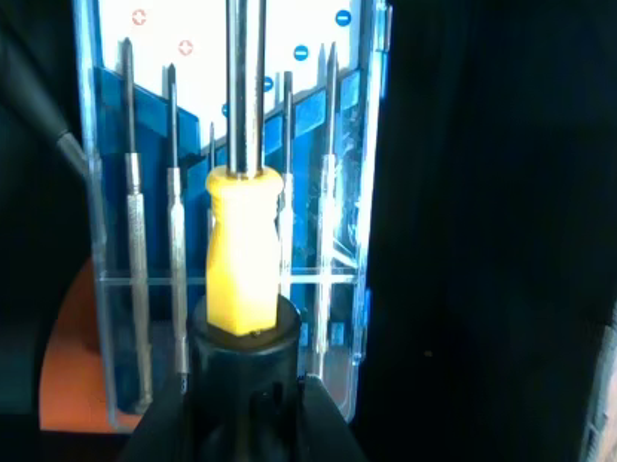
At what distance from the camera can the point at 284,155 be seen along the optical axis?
0.412 ft

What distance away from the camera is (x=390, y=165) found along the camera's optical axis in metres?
0.169

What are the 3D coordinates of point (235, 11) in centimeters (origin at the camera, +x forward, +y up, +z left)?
(6.1, 2.8, 0.9)

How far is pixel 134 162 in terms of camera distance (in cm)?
11.6

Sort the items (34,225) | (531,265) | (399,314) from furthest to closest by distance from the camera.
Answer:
(399,314), (34,225), (531,265)

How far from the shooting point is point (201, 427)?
0.246 ft

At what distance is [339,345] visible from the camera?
14.0 centimetres

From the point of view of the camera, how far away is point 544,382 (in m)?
0.123

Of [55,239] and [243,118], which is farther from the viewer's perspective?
[55,239]

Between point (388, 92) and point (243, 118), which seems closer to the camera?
point (243, 118)

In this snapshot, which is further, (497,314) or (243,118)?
(497,314)

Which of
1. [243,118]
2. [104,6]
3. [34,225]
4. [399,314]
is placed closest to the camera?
[243,118]

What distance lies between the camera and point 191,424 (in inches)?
2.88

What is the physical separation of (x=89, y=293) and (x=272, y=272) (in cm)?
11.0

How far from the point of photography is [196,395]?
0.073 meters

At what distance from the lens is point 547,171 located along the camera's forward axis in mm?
123

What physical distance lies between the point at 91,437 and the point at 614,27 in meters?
0.191

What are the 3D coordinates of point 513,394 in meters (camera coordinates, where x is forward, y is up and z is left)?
(0.136, -0.044, -0.054)

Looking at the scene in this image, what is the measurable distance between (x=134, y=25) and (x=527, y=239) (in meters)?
0.111

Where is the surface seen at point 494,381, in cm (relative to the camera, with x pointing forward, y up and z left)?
(14.5, -4.3, -5.3)

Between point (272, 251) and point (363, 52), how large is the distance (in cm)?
7.4

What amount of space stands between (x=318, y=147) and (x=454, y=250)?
7.2cm
